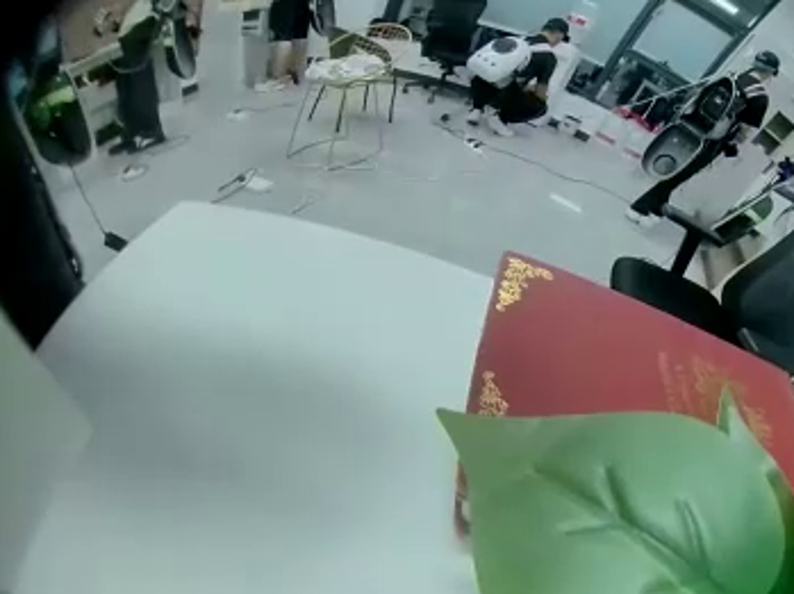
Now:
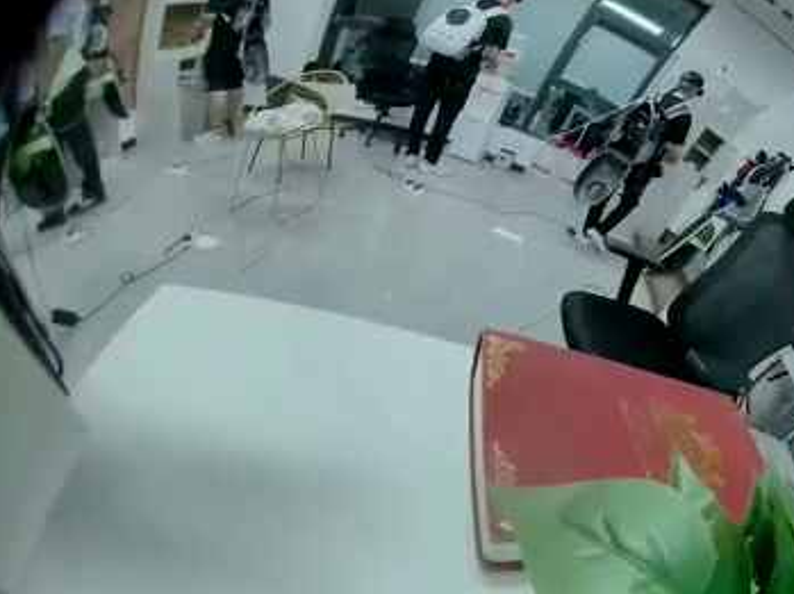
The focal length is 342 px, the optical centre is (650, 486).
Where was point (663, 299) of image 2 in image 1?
[718, 275]
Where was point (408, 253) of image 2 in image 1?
[462, 209]
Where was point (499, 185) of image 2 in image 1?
[561, 151]
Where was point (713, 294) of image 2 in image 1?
[772, 275]
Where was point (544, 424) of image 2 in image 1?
[561, 363]
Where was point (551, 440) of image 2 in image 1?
[566, 382]
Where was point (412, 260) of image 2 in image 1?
[466, 216]
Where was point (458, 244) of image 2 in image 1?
[514, 205]
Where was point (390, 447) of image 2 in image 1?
[380, 375]
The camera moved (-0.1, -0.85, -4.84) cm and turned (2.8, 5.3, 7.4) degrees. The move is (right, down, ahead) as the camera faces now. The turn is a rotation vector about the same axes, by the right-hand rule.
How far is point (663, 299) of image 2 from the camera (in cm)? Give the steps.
In image 1: (718, 275)
Lens distortion: too large to triangulate
Depth by eye ~ 251.1 cm
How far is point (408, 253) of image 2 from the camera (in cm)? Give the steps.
In image 1: (462, 209)
Lens distortion: too large to triangulate
Depth by eye ~ 140.8 cm
